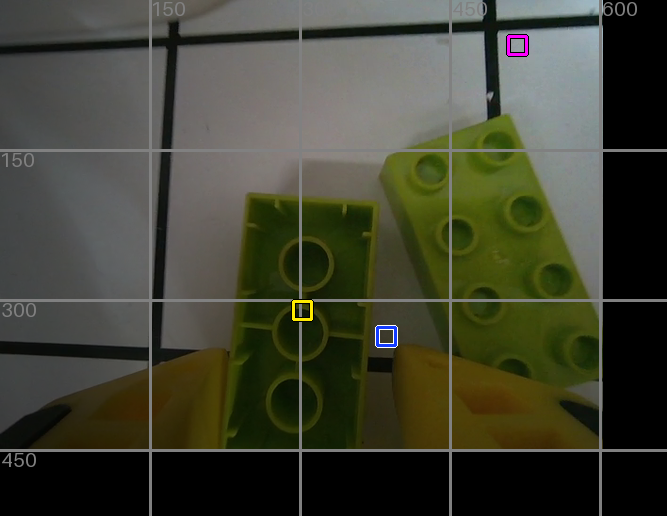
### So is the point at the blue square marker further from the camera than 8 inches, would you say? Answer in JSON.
{"result": false}

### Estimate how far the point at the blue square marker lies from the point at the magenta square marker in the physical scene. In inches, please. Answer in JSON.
{"result_in": 3.7}

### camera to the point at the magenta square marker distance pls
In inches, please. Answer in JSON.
{"result_in": 4.3}

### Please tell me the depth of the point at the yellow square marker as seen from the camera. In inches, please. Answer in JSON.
{"result_in": 3.9}

